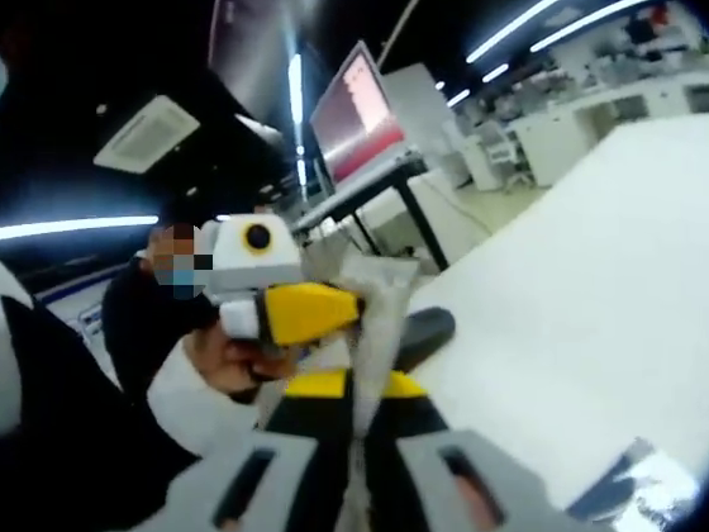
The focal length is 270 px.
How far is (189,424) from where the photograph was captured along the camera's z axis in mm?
182

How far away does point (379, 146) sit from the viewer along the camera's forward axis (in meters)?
0.488

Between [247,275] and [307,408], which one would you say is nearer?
[307,408]

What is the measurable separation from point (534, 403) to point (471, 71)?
536.1 centimetres

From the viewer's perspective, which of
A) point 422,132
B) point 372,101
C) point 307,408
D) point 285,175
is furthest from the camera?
point 285,175

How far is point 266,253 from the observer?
207mm

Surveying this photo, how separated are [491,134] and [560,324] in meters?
3.309

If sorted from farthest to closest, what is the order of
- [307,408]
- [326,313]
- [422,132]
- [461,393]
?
[422,132]
[461,393]
[326,313]
[307,408]

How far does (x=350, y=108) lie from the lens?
0.514 meters

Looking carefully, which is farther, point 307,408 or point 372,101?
point 372,101

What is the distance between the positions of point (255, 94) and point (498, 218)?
2349 mm

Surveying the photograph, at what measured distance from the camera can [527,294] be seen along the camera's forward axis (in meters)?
0.235

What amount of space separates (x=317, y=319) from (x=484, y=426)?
0.475ft

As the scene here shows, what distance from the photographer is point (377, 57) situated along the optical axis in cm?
330.3

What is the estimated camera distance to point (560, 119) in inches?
60.60

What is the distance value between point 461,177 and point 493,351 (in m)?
4.438

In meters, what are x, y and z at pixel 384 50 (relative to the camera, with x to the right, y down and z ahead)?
(0.452, -3.322, 3.073)

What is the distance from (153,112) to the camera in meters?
1.585

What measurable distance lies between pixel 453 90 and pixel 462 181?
1910mm

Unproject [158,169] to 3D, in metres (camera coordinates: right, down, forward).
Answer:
(-2.500, -1.194, 2.530)

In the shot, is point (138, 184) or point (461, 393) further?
point (138, 184)

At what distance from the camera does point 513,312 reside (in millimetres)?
228

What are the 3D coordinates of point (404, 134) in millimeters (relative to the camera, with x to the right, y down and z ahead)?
(88, -229, 419)
